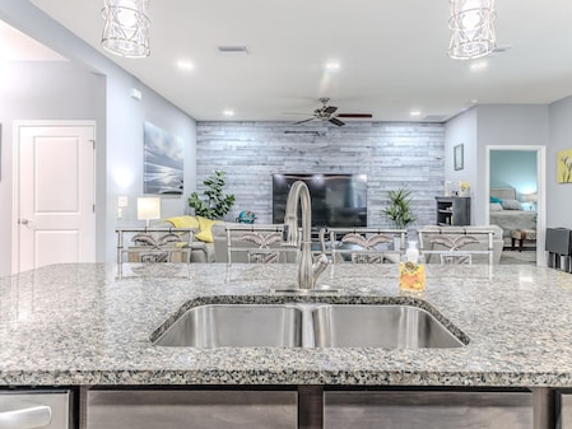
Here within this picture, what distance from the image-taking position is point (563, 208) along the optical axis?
5929mm

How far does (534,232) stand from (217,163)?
20.3ft

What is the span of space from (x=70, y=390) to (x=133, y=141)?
481cm

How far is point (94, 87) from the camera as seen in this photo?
15.0ft

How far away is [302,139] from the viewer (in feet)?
25.9

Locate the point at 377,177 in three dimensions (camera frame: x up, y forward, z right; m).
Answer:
(0.70, 7.82, 1.74)

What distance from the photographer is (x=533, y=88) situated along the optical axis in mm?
5305

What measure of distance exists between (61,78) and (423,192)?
6.06 meters

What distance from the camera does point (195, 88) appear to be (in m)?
5.57

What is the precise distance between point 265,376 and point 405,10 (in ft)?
10.4

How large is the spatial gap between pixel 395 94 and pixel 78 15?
13.1 ft

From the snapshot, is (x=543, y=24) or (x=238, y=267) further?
(x=543, y=24)

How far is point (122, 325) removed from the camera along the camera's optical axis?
0.98 metres

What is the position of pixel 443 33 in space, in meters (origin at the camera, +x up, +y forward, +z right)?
(1.58, 3.52, 1.38)

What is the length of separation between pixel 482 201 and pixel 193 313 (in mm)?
6068

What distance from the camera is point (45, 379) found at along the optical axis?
0.73 metres

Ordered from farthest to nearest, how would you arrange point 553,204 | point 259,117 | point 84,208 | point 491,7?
point 259,117, point 553,204, point 84,208, point 491,7

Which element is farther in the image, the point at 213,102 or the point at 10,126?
the point at 213,102

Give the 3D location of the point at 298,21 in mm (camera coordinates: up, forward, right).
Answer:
(1571, 3330, 106)

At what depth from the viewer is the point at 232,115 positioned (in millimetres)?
7389

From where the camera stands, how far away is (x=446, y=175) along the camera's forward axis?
7.70 meters

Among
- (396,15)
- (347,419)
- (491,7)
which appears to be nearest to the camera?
(347,419)

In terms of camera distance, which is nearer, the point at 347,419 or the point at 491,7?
the point at 347,419
